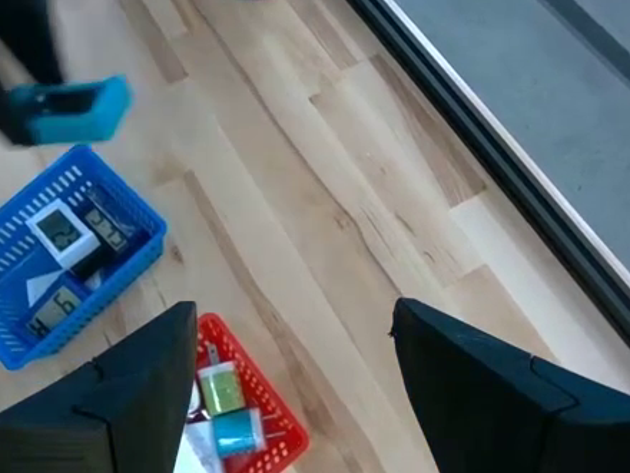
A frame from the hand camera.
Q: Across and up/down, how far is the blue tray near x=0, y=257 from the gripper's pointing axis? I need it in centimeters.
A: 23.4 left, 8.9 down
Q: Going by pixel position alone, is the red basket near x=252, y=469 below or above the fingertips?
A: Below
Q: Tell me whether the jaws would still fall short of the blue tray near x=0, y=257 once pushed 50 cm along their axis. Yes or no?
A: No
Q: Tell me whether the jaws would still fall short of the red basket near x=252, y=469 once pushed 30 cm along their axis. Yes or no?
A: No
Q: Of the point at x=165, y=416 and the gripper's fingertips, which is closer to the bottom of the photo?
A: The point at x=165, y=416
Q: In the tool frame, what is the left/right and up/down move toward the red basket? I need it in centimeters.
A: 1.8 left, 19.8 down
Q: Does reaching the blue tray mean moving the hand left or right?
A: left
